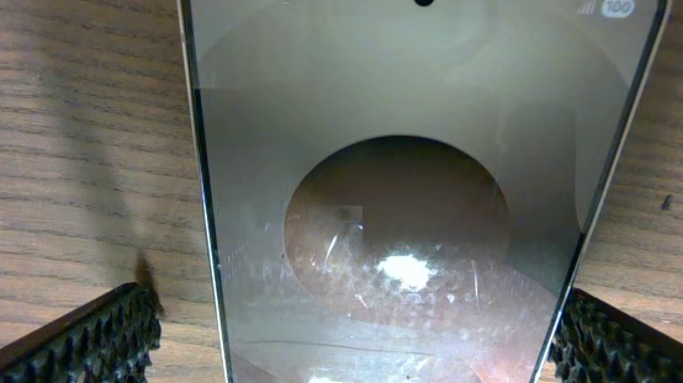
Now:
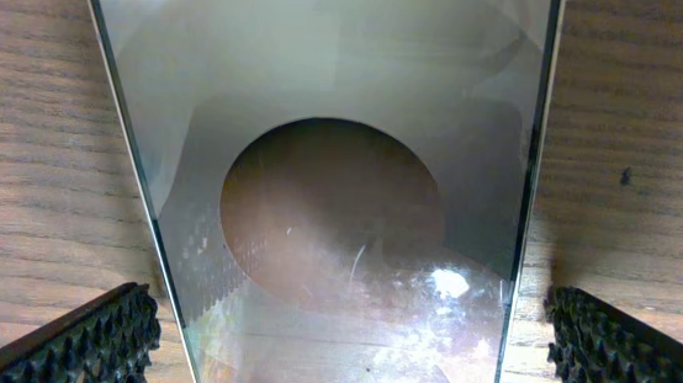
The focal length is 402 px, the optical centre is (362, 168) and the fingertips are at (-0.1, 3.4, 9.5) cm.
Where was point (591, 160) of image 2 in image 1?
[638, 186]
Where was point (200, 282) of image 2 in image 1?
[252, 289]
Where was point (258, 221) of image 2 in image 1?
[322, 232]
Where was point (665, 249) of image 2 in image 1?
out of view
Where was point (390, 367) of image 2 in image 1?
[429, 375]
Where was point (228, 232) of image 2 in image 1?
[290, 241]
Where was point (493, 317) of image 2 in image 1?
[537, 330]
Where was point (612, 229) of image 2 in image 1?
[645, 249]
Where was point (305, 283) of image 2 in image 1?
[360, 294]
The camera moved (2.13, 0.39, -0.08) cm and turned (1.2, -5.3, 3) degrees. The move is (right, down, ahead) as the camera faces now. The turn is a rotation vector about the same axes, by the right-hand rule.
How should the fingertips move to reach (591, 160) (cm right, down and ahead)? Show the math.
Match in image 1: (638, 186)
Lens distortion: small
Corrected for the turn = (638, 186) rotated by (-1.2, 5.3, -3) degrees = (698, 179)
Shift in x = 698 − 591 = 107 px
Pixels from centre = 698 − 362 = 336 px
Depth = (focal length × move right − pixels from centre × move ahead) / shift = (402 × 2.13 − 336 × (-0.08)) / 107 = (856.26 − (-26.88)) / 107 = 883.14 / 107 = 8.3 cm
Right of the camera = (x − centre x) × depth / focal length = (591 − 362) × 8.3 / 402 = 4.7 cm
Down from the camera = (y − centre y) × depth / focal length = (160 − 168) × 8.3 / 402 = -0.2 cm
Offset = (right, down, depth) − fingertips = (4.7, -0.2, 8.3) − (-0.1, 3.4, 9.5) = (4.8, -3.6, -1.2) cm
Between the fingers? no
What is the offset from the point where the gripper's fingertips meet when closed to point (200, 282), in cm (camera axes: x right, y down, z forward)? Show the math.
Match in image 1: (252, 289)
Lens distortion: small
Corrected for the turn = (252, 289) rotated by (-1.2, 5.3, -3) degrees = (297, 300)
Shift in x = 297 − 200 = 97 px
Pixels from centre = 297 − 362 = -65 px
Depth = (focal length × move right − pixels from centre × move ahead) / shift = (402 × 2.13 − (-65) × (-0.08)) / 97 = (856.26 − 5.2) / 97 = 851.06 / 97 = 8.8 cm
Right of the camera = (x − centre x) × depth / focal length = (200 − 362) × 8.8 / 402 = -3.5 cm
Down from the camera = (y − centre y) × depth / focal length = (282 − 168) × 8.8 / 402 = 2.5 cm
Offset = (right, down, depth) − fingertips = (-3.5, 2.5, 8.8) − (-0.1, 3.4, 9.5) = (-3.4, -0.9, -0.7) cm
Between the fingers? maybe
